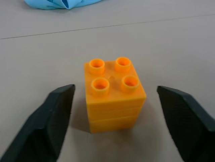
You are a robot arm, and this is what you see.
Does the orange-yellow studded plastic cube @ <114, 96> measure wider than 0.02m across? yes
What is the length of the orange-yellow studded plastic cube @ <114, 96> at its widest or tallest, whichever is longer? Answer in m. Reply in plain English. It measures roughly 0.050m.
